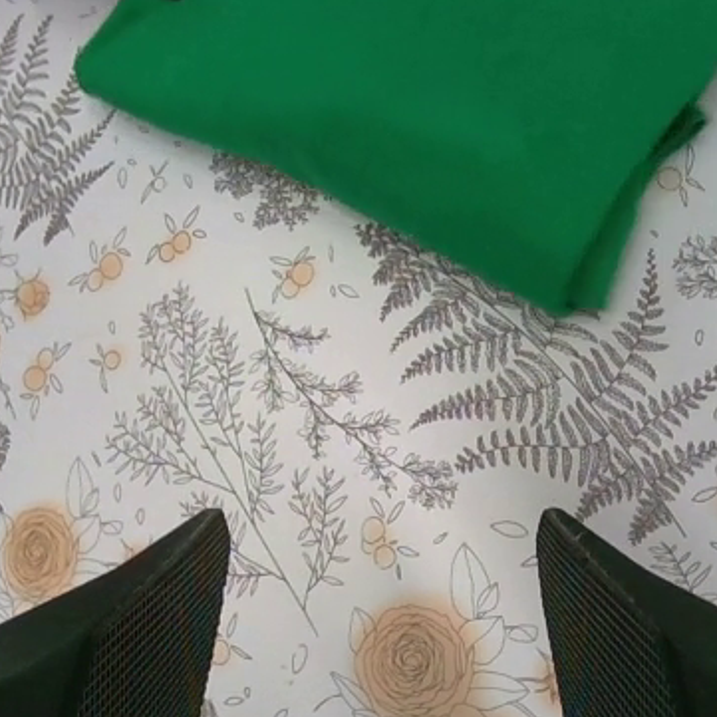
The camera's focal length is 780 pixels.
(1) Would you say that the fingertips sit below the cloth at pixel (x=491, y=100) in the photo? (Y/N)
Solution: Y.
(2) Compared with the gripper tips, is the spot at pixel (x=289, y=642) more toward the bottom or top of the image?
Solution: The spot at pixel (x=289, y=642) is closer to the bottom edge than the gripper tips.
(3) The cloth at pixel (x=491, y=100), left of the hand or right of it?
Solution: Right, as far as I can tell.
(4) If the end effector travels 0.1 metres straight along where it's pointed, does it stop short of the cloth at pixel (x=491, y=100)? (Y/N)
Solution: Y
